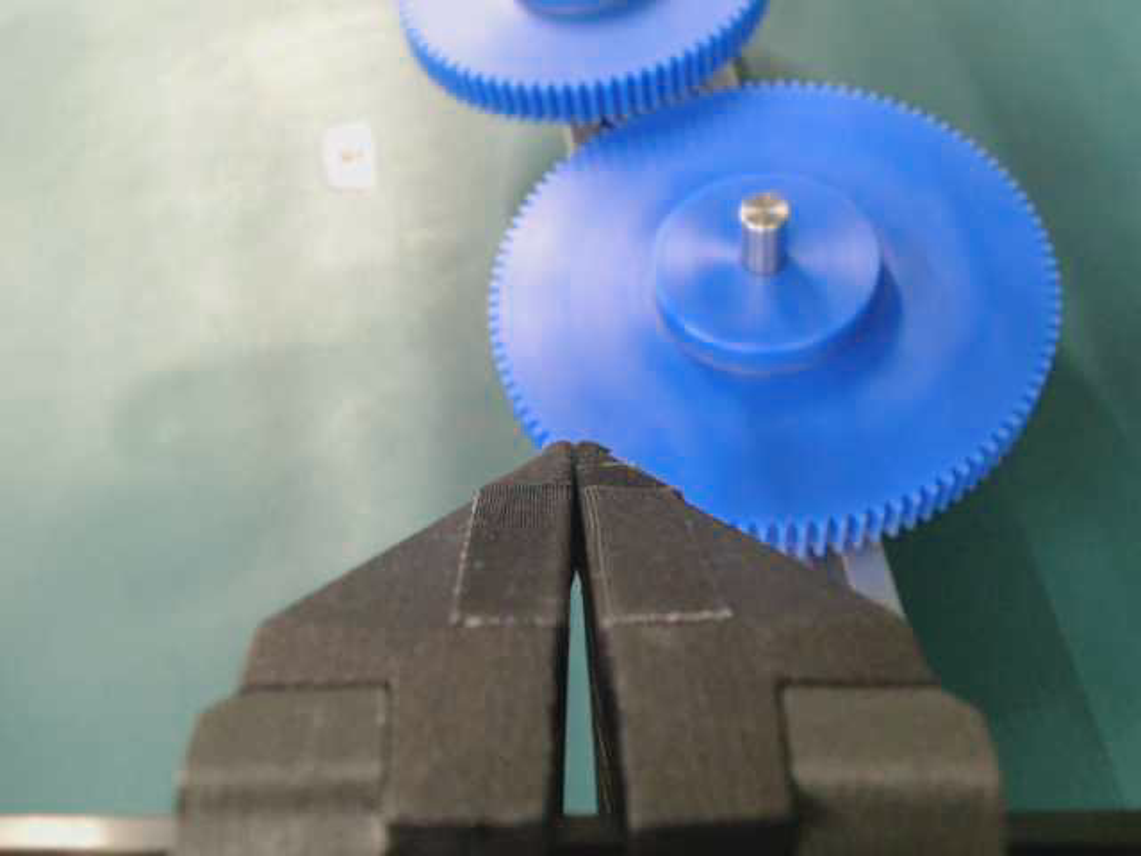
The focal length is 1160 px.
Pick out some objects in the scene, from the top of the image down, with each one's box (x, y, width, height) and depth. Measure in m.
- blue plastic gear: [399, 0, 369, 123], 0.327 m
- metal bar: [563, 57, 341, 558], 0.283 m
- blue plastic gear: [488, 84, 573, 471], 0.293 m
- white sticker: [323, 121, 53, 68], 0.428 m
- metal shaft: [740, 193, 52, 83], 0.284 m

